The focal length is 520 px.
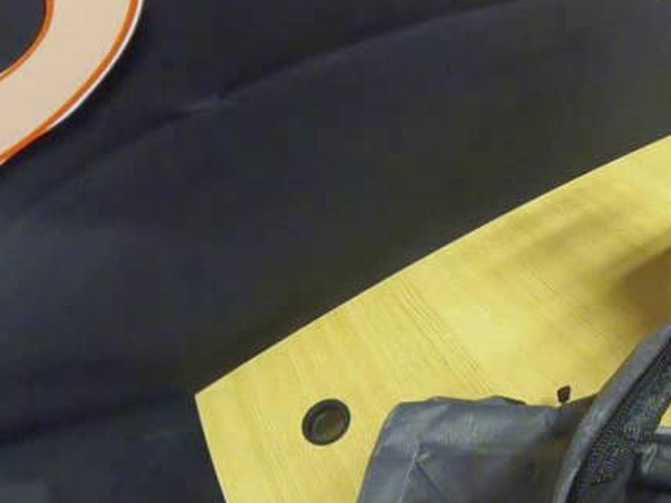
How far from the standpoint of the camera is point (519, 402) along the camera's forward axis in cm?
42.3

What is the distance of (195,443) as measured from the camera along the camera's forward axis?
64.0 cm

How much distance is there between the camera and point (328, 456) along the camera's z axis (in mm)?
485

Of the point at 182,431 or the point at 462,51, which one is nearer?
the point at 462,51

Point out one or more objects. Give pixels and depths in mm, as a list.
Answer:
- wooden table (511,304): 531 mm
- grey schoolbag (462,492): 348 mm

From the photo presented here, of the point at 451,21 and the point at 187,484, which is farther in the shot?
the point at 187,484

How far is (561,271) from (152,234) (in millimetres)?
442

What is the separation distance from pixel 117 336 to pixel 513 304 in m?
0.444

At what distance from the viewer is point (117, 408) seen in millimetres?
577

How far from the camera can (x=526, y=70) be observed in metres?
0.476

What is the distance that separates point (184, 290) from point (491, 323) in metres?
0.335

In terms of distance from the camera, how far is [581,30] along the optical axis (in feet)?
1.492

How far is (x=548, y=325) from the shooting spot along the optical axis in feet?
1.606

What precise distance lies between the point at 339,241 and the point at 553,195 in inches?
12.09

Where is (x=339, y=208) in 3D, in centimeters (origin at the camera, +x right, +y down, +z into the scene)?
(0.2, -5.1, 52.8)

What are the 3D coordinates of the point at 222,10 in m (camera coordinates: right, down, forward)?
(-0.107, -0.208, 0.347)

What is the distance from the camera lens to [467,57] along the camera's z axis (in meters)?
0.446

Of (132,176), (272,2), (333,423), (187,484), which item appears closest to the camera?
(272,2)
